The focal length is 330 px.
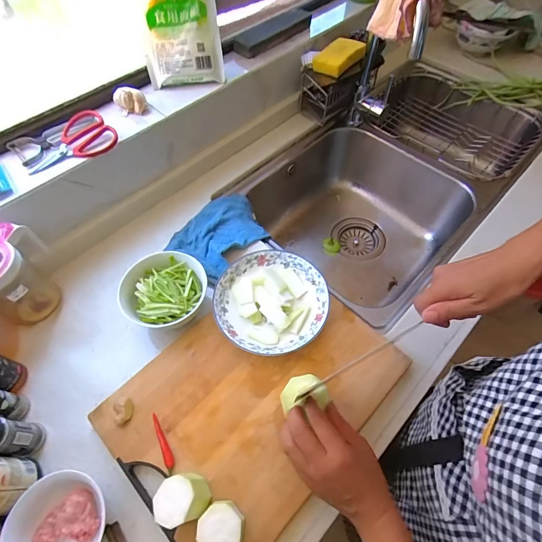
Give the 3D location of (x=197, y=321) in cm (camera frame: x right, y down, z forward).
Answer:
(-11.7, 8.1, 52.7)

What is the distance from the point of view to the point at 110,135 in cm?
55.7

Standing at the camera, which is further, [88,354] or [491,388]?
[88,354]

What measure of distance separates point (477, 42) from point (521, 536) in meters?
1.141

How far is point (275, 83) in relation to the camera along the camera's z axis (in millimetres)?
740

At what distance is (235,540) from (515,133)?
1.072m

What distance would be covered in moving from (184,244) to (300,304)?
0.242 metres

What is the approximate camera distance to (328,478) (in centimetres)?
34.0

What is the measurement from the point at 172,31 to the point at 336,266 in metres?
0.581

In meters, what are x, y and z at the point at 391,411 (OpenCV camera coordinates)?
(0.169, 0.197, 0.465)

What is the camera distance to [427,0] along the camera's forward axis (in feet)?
1.698

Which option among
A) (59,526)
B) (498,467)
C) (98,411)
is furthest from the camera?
(98,411)

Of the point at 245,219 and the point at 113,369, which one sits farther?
the point at 245,219

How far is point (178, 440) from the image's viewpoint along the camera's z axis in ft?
1.433

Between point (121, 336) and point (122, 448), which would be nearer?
point (122, 448)

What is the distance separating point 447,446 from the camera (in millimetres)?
358

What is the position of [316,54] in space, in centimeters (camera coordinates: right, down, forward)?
(9.3, -43.9, 67.5)

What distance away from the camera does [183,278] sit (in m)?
0.534

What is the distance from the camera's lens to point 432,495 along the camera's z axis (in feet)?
1.178

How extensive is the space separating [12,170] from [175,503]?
520 millimetres

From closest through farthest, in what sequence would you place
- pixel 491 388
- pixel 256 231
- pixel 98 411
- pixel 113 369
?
pixel 491 388 → pixel 98 411 → pixel 113 369 → pixel 256 231

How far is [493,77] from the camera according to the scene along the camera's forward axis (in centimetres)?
86.7

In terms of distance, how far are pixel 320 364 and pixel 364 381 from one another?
0.065m
